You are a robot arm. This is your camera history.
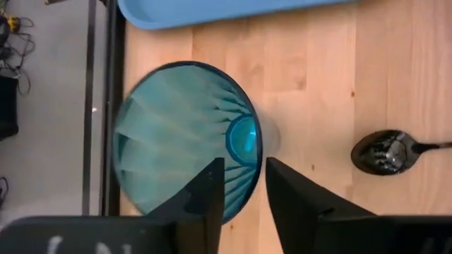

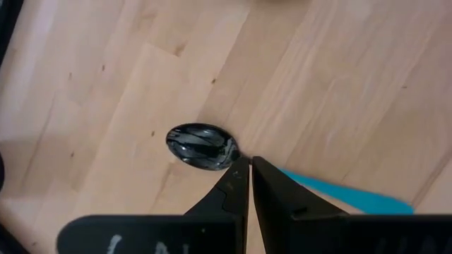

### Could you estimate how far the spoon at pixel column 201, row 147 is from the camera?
approximately 7.7 inches

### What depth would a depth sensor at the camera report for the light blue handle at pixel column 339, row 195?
approximately 7.3 inches

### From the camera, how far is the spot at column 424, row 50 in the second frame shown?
approximately 6.8 inches

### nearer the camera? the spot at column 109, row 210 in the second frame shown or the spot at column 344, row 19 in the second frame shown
the spot at column 344, row 19 in the second frame shown

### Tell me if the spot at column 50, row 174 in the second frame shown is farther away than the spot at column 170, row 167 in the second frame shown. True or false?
true

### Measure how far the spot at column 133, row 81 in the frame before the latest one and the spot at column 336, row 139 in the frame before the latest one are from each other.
approximately 10.6 inches

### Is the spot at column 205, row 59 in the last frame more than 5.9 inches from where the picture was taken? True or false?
true

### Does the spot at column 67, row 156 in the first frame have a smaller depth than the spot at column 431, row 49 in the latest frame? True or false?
false

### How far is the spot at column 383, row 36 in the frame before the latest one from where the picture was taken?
approximately 8.4 inches

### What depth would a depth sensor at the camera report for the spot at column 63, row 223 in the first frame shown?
approximately 1.4 inches

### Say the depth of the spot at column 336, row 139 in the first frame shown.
approximately 8.9 inches

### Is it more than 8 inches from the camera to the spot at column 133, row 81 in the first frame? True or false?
true

